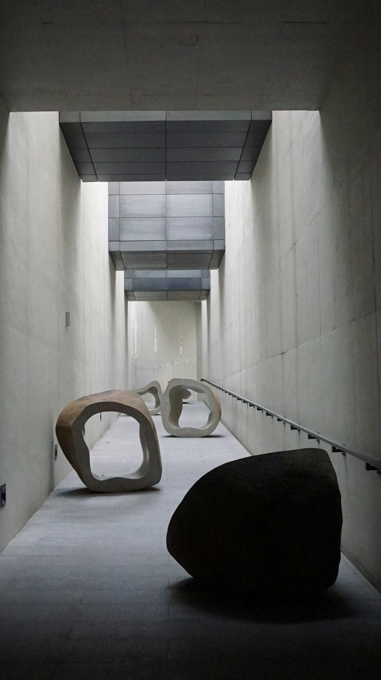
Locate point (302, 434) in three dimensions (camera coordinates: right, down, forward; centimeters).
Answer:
(107, 91, 572)

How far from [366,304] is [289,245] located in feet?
8.92

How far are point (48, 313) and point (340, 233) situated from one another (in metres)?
3.44

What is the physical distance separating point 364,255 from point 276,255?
3.39 m

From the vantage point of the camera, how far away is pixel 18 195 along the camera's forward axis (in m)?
5.10

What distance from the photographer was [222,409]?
1577cm

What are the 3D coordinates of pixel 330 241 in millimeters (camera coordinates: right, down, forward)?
(1072, -753, 4632)

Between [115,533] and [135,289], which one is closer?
[115,533]

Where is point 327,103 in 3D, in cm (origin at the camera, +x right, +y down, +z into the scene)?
(104, -181, 467)

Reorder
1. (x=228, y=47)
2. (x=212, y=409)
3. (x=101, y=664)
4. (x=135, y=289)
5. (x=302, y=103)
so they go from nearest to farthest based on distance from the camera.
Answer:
1. (x=101, y=664)
2. (x=228, y=47)
3. (x=302, y=103)
4. (x=212, y=409)
5. (x=135, y=289)

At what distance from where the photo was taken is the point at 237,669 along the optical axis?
8.49 feet

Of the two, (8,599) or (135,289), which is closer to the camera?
(8,599)

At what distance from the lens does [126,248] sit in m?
12.7

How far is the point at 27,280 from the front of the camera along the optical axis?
5398mm

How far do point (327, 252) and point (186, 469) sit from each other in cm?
462

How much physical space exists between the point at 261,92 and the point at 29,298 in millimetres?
2665

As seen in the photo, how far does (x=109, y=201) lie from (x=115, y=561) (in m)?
9.98

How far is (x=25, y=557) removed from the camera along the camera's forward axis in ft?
14.0

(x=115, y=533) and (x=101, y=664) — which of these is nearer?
(x=101, y=664)

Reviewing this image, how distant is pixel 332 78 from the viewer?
4.40 metres

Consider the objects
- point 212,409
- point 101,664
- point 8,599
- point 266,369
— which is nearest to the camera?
point 101,664

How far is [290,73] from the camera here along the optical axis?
173 inches

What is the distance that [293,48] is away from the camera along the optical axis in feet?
13.4
